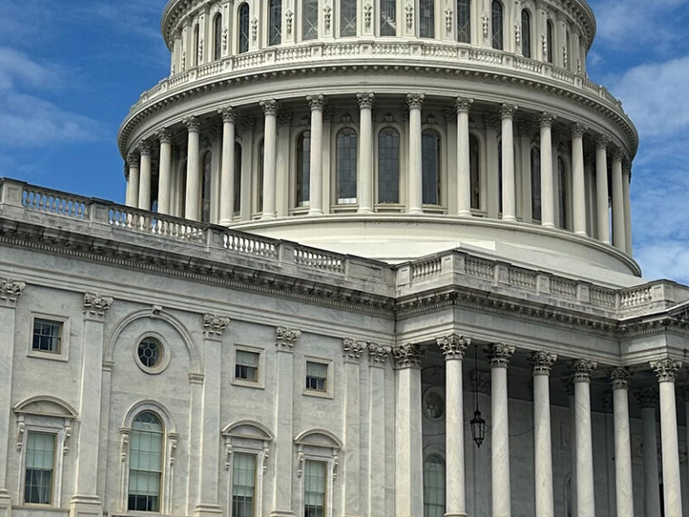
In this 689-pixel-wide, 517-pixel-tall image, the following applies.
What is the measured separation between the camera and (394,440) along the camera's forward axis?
67601mm

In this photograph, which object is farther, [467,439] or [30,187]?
[467,439]

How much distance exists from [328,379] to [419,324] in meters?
4.34

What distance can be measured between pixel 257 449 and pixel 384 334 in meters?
7.71

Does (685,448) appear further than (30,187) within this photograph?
Yes

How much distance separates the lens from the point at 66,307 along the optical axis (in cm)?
5938

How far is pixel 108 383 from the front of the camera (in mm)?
59985

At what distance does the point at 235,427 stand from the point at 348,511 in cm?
592

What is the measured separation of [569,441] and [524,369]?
4400 mm

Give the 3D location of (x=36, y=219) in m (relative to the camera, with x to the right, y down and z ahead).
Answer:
(-10.15, -1.32, 58.63)

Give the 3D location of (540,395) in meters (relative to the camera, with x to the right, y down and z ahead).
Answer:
(7.80, 5.45, 68.95)

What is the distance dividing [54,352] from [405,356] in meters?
15.2

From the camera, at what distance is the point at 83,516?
58.1 metres

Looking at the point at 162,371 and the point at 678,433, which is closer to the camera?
the point at 162,371

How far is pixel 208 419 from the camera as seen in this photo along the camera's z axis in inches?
2448

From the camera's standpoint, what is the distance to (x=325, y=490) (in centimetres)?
6557

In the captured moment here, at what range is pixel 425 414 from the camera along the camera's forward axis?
6978 centimetres

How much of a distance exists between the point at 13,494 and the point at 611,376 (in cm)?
2704

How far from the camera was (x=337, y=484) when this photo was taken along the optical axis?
216 ft

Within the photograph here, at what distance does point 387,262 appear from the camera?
230 ft

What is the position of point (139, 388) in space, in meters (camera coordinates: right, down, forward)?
(-7.00, 4.46, 60.87)
